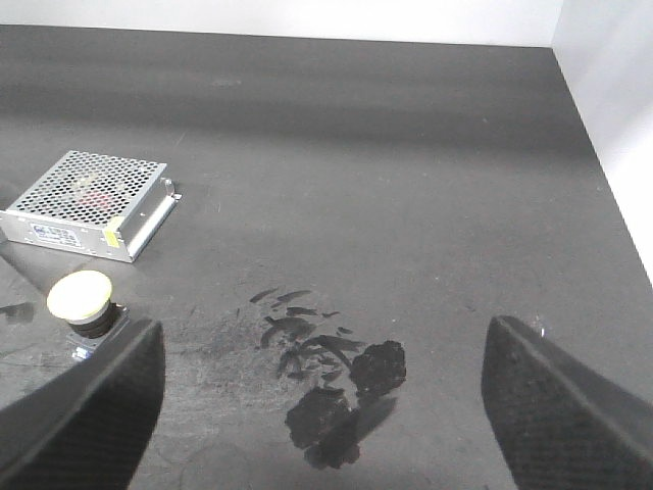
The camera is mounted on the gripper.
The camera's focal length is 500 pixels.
In the left-right direction, how far is the yellow button at (83, 293) from the fingers in cm? Answer in JSON. Positive means right.
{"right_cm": -15.6}
